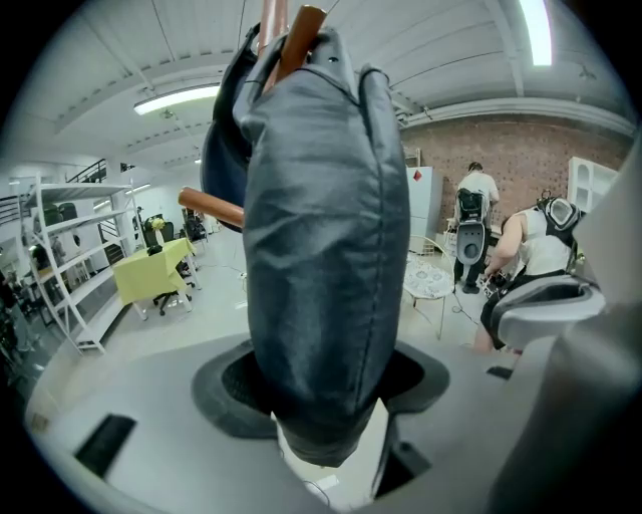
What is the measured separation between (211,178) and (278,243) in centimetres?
12.7

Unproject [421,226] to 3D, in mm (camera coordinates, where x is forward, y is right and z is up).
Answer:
(2225, 1650, 477)

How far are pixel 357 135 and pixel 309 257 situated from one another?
0.064 meters

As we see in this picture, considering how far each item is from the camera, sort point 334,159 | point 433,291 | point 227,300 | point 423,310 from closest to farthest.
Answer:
point 334,159
point 433,291
point 423,310
point 227,300

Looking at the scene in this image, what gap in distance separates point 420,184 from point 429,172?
0.239 meters

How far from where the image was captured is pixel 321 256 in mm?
63

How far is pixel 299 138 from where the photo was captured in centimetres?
6.1

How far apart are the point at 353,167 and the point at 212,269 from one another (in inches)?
114.27

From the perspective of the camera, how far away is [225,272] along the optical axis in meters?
2.130

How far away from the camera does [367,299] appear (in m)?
0.068

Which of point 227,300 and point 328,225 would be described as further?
point 227,300

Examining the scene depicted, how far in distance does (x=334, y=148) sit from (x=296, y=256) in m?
0.053

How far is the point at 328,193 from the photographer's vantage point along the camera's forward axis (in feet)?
0.204

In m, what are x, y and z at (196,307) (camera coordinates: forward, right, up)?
(1.391, -1.450, -0.606)

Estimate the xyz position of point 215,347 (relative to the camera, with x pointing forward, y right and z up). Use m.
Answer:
(0.943, -0.851, -0.739)

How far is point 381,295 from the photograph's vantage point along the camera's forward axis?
7.0 cm

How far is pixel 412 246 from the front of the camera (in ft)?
8.206

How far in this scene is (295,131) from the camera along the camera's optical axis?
0.201 ft

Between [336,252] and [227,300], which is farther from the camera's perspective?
[227,300]

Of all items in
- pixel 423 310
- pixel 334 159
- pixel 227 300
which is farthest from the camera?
pixel 227 300

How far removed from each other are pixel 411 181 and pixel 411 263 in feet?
5.955

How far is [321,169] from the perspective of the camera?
6.2 cm
